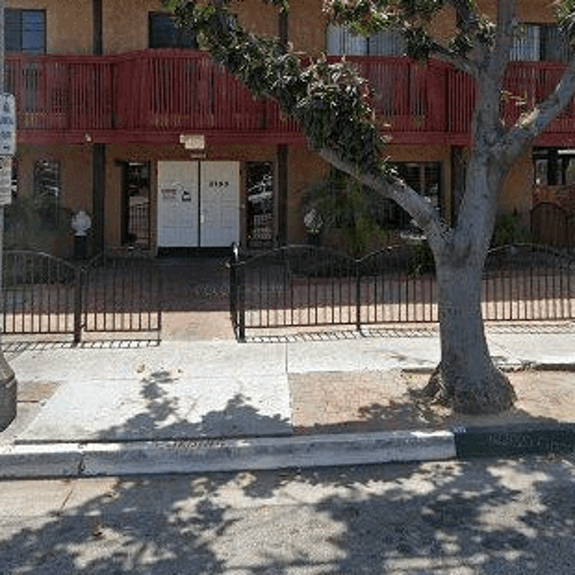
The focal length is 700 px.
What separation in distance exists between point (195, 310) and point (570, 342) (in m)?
5.33

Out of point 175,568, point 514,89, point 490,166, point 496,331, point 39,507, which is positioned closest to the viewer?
point 175,568

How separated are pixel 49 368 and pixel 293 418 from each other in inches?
123

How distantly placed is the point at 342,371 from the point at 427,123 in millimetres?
7265

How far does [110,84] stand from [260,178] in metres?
3.92

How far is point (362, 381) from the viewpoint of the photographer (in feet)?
25.1

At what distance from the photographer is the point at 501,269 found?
13.6 m

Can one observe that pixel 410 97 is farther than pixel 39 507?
Yes

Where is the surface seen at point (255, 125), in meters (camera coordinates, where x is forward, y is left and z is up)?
(13.23, 0.62, 3.14)

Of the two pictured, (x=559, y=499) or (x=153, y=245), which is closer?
(x=559, y=499)

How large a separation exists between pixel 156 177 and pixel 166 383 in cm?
882

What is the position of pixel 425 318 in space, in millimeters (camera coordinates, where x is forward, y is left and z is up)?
(10166, -1984, -398)

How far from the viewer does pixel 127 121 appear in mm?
13391

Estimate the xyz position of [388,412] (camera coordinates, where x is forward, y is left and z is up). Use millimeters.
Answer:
(6731, -943, -1115)

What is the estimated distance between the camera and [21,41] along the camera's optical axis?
15032 mm

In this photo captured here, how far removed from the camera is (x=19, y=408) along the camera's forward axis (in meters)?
6.94

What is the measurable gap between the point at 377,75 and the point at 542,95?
3348 mm

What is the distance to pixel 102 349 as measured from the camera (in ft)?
29.3

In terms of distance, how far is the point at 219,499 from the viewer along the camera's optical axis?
17.8ft

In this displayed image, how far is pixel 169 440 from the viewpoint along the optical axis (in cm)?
622

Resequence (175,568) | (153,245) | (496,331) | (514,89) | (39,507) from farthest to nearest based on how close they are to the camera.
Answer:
1. (153,245)
2. (514,89)
3. (496,331)
4. (39,507)
5. (175,568)

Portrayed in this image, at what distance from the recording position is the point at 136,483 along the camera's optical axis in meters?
5.77

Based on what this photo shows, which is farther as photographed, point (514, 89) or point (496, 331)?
point (514, 89)
